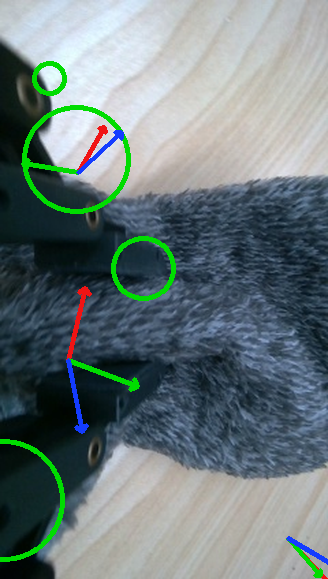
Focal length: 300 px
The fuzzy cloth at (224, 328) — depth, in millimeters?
Approximately 95 mm.
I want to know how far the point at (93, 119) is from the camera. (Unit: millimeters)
Close to 115 mm.
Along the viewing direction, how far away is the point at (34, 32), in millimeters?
I'd say 105 mm.
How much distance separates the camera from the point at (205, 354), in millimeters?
Depth: 96 mm.
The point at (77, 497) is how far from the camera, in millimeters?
Looks like 95 mm.
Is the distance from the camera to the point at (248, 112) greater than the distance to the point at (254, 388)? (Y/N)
Y
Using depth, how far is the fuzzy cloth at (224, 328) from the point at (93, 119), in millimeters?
I get 93 mm.
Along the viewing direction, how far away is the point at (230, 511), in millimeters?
About 153 mm.
